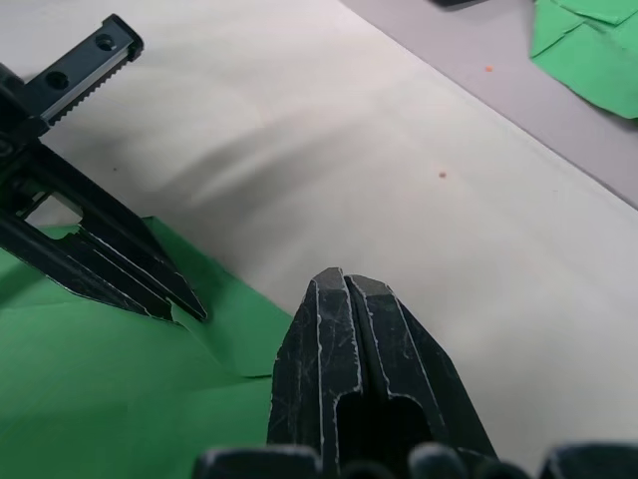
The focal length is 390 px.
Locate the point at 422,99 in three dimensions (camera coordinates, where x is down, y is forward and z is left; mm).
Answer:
(-80, 226, -60)

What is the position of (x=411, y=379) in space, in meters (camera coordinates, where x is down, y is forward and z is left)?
(0.022, 0.060, -0.014)

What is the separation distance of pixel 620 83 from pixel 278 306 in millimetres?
232

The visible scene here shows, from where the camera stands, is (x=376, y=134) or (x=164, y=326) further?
(x=376, y=134)

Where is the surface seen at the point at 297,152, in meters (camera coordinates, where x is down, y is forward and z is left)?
(-0.042, 0.197, 0.011)

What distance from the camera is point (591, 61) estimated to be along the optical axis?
9.14 inches

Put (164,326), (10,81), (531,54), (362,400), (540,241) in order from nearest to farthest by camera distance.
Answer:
(362,400), (10,81), (164,326), (540,241), (531,54)

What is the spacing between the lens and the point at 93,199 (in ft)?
0.430

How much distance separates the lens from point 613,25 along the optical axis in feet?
0.821

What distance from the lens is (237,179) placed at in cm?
18.5

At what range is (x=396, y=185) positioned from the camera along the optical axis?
188 millimetres

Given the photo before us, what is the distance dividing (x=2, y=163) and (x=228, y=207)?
8.2cm

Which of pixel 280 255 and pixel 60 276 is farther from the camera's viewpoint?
pixel 280 255

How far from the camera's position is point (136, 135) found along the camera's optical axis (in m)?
0.197

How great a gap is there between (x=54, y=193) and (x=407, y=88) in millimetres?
188

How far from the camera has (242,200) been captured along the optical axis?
178mm

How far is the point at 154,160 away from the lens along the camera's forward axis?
0.619 feet

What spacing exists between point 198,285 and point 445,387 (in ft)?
0.359

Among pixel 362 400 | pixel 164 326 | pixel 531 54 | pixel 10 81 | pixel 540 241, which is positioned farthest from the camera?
pixel 531 54

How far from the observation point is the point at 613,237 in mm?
179

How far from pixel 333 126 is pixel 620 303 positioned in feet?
0.507

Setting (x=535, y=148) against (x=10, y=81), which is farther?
(x=535, y=148)

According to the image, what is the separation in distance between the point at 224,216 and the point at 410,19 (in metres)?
0.204
